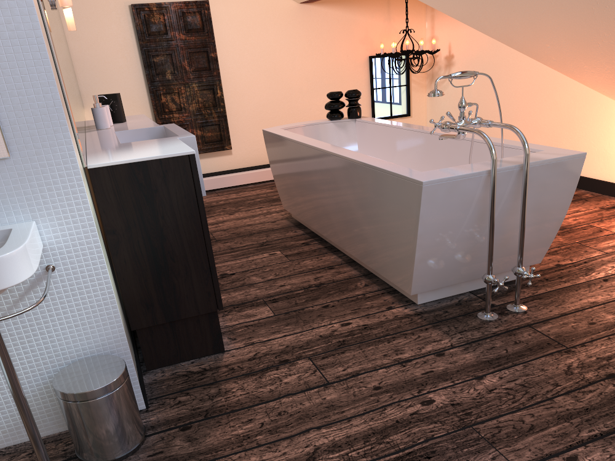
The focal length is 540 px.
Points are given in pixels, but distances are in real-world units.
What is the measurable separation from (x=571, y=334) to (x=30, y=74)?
6.93 ft

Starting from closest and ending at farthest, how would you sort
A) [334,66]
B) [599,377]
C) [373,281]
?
1. [599,377]
2. [373,281]
3. [334,66]

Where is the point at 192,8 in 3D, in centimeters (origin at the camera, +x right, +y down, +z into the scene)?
(-99, -192, 477)

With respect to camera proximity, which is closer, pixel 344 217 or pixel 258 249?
pixel 344 217

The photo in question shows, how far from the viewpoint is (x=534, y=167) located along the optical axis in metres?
2.23

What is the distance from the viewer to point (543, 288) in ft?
8.50

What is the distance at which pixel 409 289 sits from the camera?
241 centimetres

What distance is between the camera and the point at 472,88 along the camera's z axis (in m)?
5.15

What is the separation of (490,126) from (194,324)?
58.4 inches

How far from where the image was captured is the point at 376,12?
544 cm

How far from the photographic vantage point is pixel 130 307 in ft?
6.71

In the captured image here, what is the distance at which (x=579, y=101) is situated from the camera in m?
4.05

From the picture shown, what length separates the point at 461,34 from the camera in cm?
517

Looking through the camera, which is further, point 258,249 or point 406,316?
point 258,249

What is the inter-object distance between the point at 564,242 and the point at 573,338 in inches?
44.7

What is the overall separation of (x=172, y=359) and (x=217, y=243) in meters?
1.49

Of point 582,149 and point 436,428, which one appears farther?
point 582,149

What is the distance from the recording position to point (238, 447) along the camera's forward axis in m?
1.72

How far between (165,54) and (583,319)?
3962mm

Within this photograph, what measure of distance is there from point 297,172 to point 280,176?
1.32ft

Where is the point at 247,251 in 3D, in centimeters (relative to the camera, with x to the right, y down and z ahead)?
(-38, 13, 344)

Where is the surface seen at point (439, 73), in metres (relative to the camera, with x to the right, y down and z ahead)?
(1.34, -1.59, 5.59)

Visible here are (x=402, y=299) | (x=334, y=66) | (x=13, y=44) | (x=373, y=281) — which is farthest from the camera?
(x=334, y=66)
